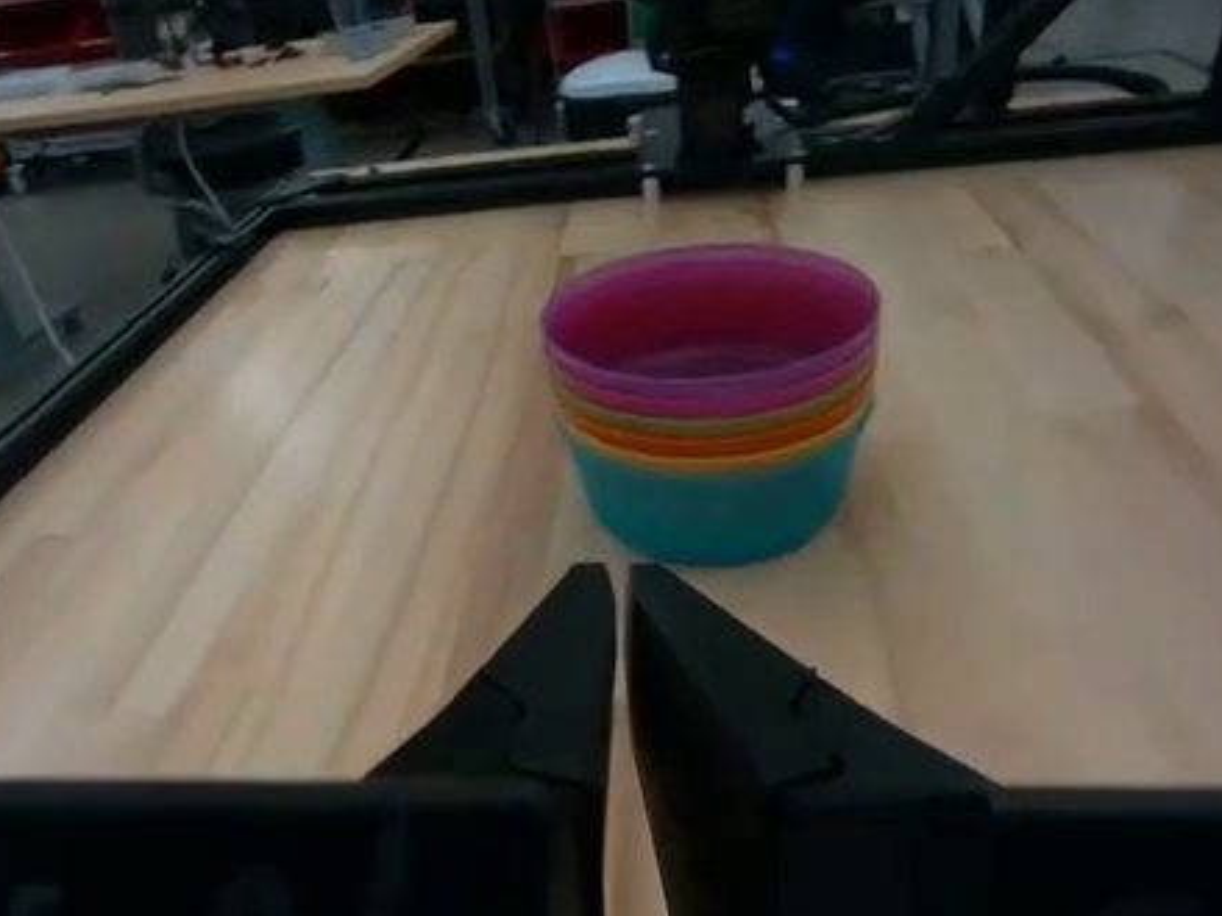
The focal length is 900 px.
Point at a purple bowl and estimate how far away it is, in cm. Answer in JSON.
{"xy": [711, 318], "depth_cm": 37.3}
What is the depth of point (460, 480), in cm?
39.7
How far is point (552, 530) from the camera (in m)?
0.357
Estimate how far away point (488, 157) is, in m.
0.816
